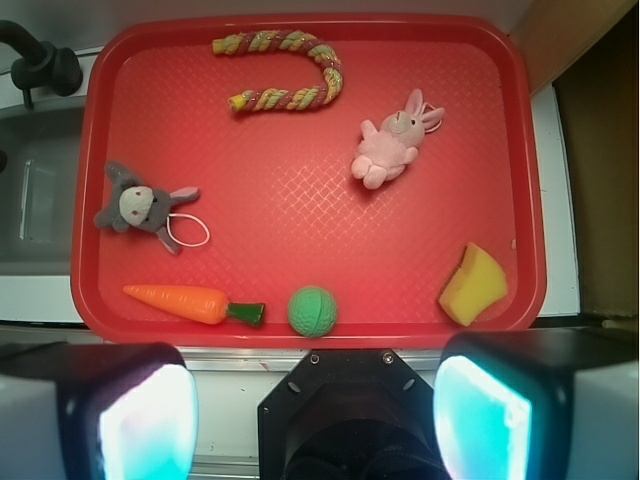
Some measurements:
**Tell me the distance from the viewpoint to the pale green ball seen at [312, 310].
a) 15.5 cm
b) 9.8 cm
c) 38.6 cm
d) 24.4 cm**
d)

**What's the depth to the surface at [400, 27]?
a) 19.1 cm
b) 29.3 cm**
b)

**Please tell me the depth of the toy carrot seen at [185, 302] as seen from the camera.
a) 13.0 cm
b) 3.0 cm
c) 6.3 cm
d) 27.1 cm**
d)

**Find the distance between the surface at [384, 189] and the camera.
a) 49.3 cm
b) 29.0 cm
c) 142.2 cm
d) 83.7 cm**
b)

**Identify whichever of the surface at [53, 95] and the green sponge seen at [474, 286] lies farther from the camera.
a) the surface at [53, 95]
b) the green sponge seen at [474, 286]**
a)

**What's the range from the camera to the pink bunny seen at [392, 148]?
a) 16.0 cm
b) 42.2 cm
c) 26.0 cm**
c)

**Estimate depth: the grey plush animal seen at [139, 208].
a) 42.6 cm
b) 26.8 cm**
b)

